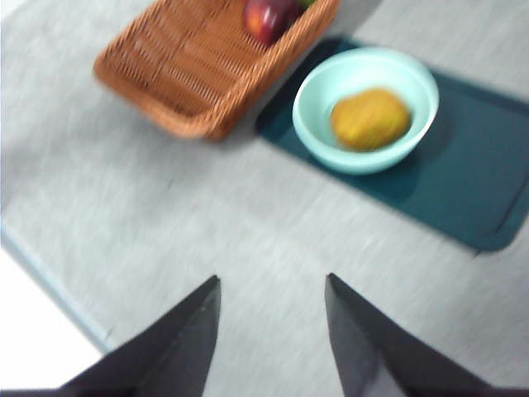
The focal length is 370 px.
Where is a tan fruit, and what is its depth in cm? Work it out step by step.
Location: (368, 120)
Edge pixels: (334, 133), (405, 107)
Span in the image = sqrt((405 - 334)^2 + (133 - 107)^2) = 76 px
Real span: about 6.6 cm
Depth = focal length * real span / span in the image = 370 * 6.6 / 76 = 32.1 cm
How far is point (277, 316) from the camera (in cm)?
31.8
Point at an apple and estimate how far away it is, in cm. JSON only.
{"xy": [269, 18], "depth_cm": 39.7}
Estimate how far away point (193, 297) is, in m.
0.104
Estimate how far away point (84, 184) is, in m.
0.426
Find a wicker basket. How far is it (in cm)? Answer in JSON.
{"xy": [186, 62], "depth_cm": 47.0}
